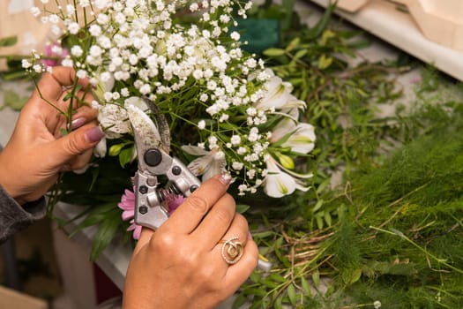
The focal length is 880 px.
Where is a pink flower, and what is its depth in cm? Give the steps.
Location: (130, 209)
Edge pixels: (122, 214), (183, 199)
Size in pixels = sqrt((183 - 122)**2 + (214 - 199)**2) = 63 px
Real size ~ 6.3 cm
Distance from the camera = focal length * real size / size in pixels = 880 * 6.3 / 63 = 88.0 cm
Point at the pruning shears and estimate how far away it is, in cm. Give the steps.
Location: (159, 166)
Edge pixels: (130, 106), (265, 270)
Size in pixels = sqrt((265 - 130)**2 + (270 - 106)**2) = 212 px
Real size ~ 19.7 cm
Distance from the camera = focal length * real size / size in pixels = 880 * 19.7 / 212 = 81.8 cm
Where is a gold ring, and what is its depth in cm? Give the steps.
Location: (232, 250)
Edge pixels: (231, 237), (232, 263)
Size in pixels = sqrt((232 - 231)**2 + (263 - 237)**2) = 26 px
Real size ~ 2.3 cm
Distance from the camera = focal length * real size / size in pixels = 880 * 2.3 / 26 = 77.8 cm
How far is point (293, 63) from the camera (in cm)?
110.2
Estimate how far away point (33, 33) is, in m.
1.18
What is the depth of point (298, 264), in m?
0.91
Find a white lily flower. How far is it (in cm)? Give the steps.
Location: (281, 180)
Edge pixels: (265, 176), (309, 188)
Size in pixels = sqrt((309 - 265)**2 + (188 - 176)**2) = 46 px
Real size ~ 4.6 cm
Distance from the camera = focal length * real size / size in pixels = 880 * 4.6 / 46 = 88.0 cm
